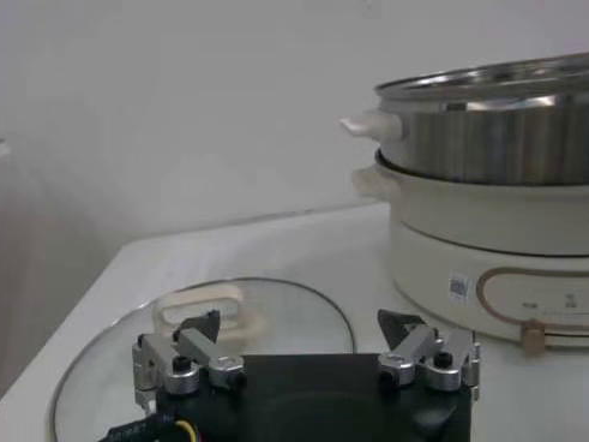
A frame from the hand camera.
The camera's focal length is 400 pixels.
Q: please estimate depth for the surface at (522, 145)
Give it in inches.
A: approximately 11.1 inches
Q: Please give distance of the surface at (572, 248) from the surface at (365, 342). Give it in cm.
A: approximately 18.7 centimeters
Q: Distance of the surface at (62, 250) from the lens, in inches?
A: approximately 28.0 inches
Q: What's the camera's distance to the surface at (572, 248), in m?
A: approximately 0.296 meters
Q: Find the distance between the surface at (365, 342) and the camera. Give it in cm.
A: approximately 37.7 centimeters
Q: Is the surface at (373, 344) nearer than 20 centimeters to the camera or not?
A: no
